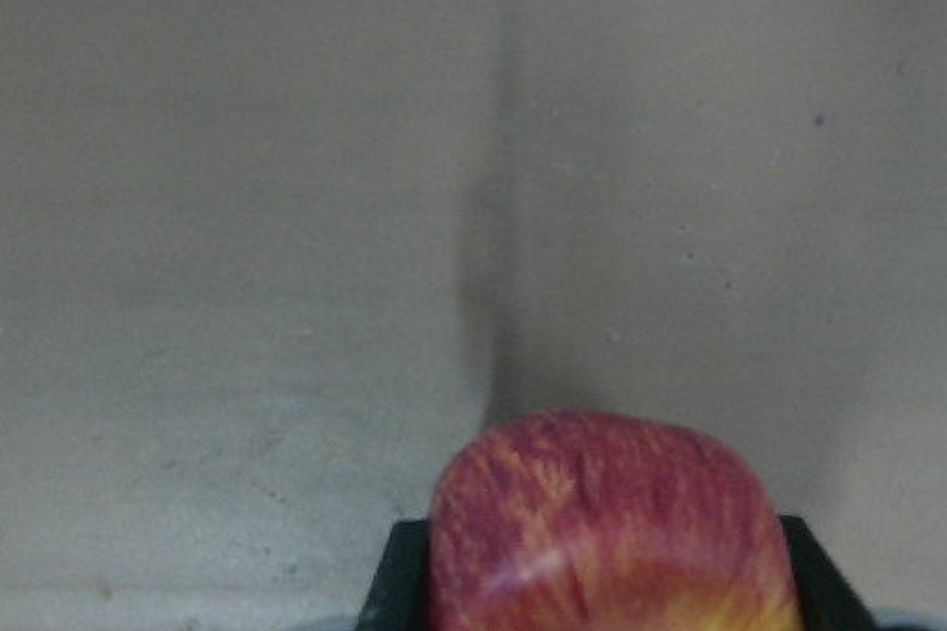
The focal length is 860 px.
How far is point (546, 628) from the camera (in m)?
0.118
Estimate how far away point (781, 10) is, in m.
0.168
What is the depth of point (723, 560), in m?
0.124
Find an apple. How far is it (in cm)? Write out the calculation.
Position in the image: (609, 560)
Edges: (430, 555), (787, 555)
Size in the image = 787 − 430 = 357 px
Real size ≈ 5.4 cm
Depth = focal length × real size / size in the image = 860 × 5.4 / 357 = 13.0 cm
